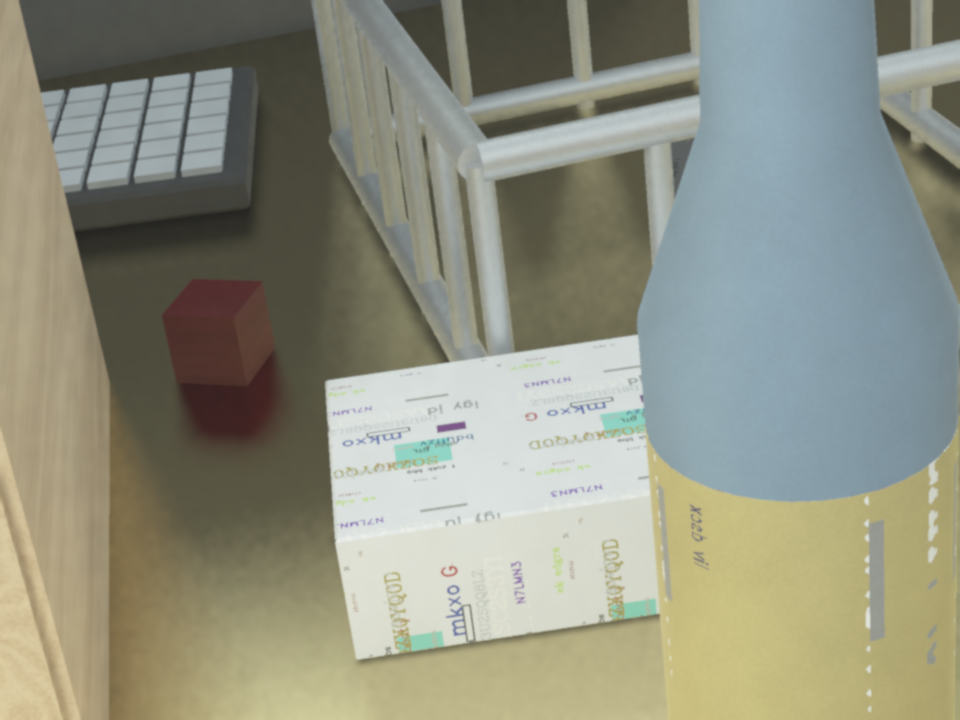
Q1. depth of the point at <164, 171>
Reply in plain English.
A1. Approximately 767 mm.

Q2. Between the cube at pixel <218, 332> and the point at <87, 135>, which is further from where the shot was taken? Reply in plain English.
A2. The point at <87, 135>, I'd say.

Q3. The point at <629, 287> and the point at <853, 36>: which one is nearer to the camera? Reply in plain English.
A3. Looks like the point at <853, 36>.

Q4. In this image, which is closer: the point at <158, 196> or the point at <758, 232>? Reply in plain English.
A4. It's the point at <758, 232>.

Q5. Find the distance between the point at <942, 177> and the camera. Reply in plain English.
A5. That's 723 mm.

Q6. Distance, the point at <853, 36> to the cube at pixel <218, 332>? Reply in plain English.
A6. It comes to 349 mm.

